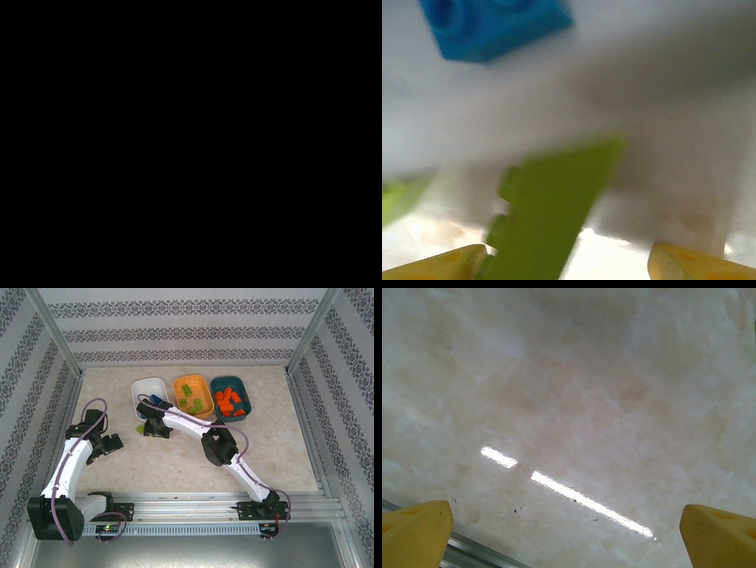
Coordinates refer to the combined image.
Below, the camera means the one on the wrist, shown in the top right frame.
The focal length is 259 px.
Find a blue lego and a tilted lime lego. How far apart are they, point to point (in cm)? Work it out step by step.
Blue lego: at (493, 26), depth ≈ 6.1 cm
Tilted lime lego: at (549, 222), depth ≈ 7.4 cm
Difference across the image ≈ 5.1 cm
Depth difference = 7.4 − 6.1 = 1.3 cm
Total distance = √(difference across the image² + depth difference²) = √(5.1² + 1.3²) = 5.3 cm
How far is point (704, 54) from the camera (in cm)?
7.0
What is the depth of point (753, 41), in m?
0.067
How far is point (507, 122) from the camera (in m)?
0.089
